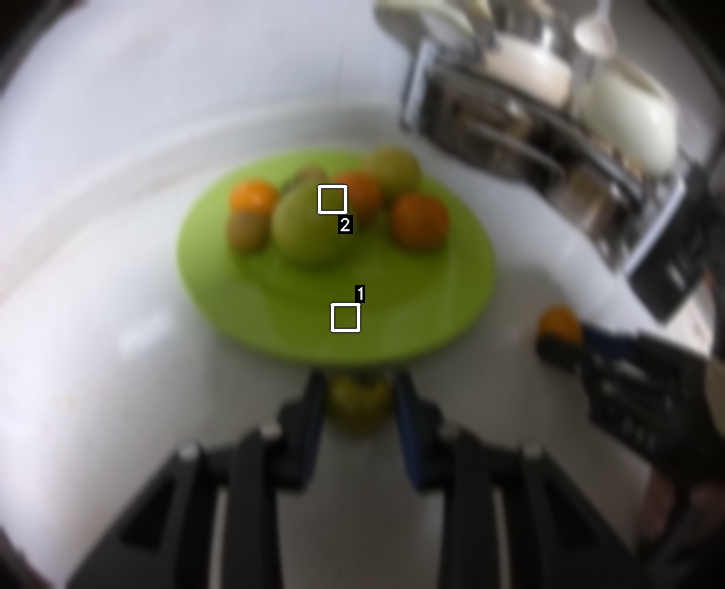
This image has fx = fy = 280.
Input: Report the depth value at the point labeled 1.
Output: I'd estimate 14 centimeters.
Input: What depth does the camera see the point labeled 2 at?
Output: Somewhere near 14 centimeters.
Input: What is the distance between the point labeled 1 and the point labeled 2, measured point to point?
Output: 6 centimeters or so.
